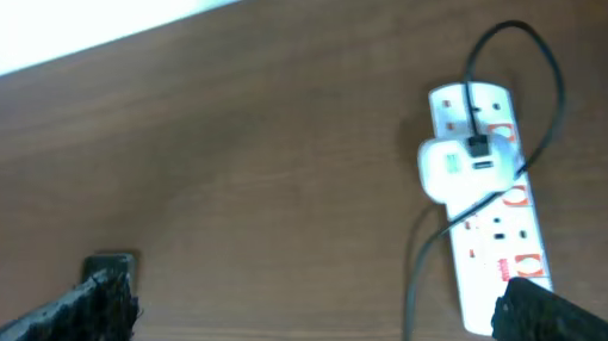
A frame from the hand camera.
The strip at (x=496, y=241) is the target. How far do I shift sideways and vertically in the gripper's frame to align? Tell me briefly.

Shift 138 mm right and 120 mm down.

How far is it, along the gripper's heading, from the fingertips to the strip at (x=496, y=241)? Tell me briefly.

Still 176 mm.

